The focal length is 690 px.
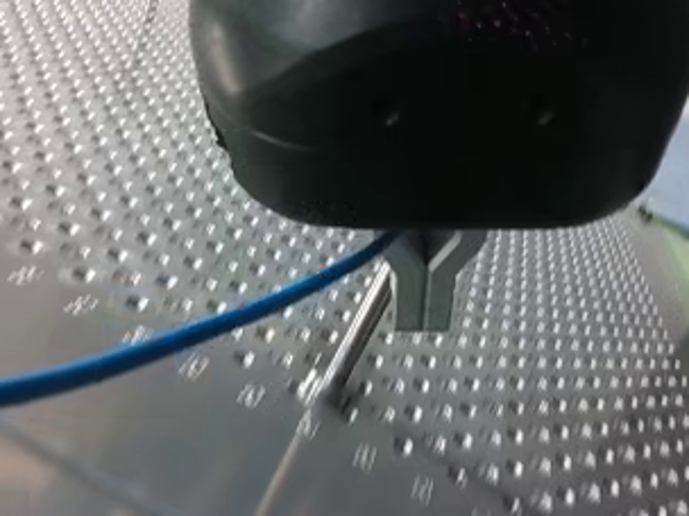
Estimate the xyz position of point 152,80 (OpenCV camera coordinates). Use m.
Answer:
(-0.120, -0.112, 0.442)

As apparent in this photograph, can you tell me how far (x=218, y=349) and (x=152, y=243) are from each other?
63mm

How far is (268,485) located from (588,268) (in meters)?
0.36

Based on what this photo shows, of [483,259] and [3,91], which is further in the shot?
[483,259]

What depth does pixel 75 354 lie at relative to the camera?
0.20m

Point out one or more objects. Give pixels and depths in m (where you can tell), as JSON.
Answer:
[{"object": "thin upright post", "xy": [359, 342], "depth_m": 0.223}, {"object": "blue cable", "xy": [112, 365]}]

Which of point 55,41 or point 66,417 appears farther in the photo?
point 55,41

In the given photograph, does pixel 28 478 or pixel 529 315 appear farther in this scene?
pixel 529 315

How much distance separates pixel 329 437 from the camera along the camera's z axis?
0.693 ft

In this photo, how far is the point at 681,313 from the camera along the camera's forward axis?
1.608 feet

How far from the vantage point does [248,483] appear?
182mm

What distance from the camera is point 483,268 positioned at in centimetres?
39.9

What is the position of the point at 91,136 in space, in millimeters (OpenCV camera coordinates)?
(-118, -57, 330)

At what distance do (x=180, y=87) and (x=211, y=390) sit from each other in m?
0.29

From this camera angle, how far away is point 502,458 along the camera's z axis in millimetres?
239

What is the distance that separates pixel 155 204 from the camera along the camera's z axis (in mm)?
299

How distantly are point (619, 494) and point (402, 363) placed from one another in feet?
0.31

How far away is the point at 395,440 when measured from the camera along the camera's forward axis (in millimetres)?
224
